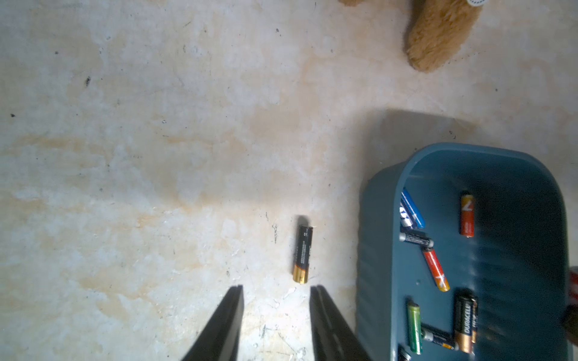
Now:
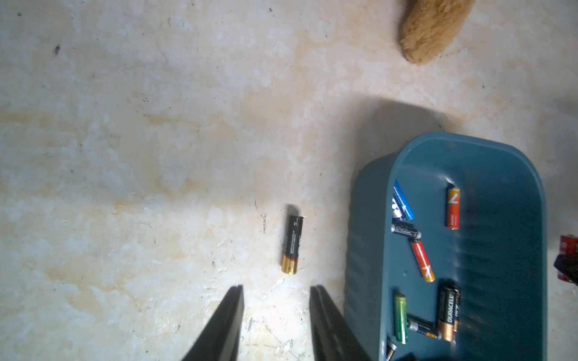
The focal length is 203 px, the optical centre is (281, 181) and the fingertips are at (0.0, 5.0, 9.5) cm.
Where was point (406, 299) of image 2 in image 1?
[420, 308]
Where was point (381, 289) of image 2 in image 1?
[391, 298]
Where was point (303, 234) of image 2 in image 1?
[313, 244]
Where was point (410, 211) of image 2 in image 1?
[422, 220]
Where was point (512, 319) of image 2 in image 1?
[534, 331]
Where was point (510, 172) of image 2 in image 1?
[526, 180]
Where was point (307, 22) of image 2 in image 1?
[313, 38]
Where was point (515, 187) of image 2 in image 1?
[532, 194]
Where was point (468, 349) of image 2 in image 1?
[488, 360]
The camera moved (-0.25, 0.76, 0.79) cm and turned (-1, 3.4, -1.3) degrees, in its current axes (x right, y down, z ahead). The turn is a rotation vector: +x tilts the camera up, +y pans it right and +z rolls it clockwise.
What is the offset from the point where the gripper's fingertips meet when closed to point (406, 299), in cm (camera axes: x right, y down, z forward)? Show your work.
In image 1: (420, 308)
Lens distortion: small
Without the rotation = (420, 308) rotated by (1, -3.4, 1.3) degrees = (399, 301)
Disparity in x = 399 - 406 = -7 px, too small to triangulate
Depth ~ 21.4 cm
Right of the camera ~ 13.3 cm
Down from the camera ~ 11.7 cm
Offset = (right, down, depth) - fingertips = (13.3, 11.7, 21.4) - (0.0, 5.0, 9.5) = (13.3, 6.7, 11.9) cm
Would the fingertips close on that exact spot? no
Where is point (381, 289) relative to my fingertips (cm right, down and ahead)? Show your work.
In image 1: (391, 298)
Lens distortion: small
Without the rotation = (391, 298) rotated by (1, -3.4, 1.3) degrees = (372, 292)
Disparity in x = 372 - 381 = -9 px, too small to triangulate
Depth ~ 14.0 cm
Right of the camera ~ 7.0 cm
Down from the camera ~ 7.0 cm
Offset = (right, down, depth) - fingertips = (7.0, 7.0, 14.0) - (0.0, 5.0, 9.5) = (7.0, 2.0, 4.5) cm
Would the fingertips close on that exact spot? no
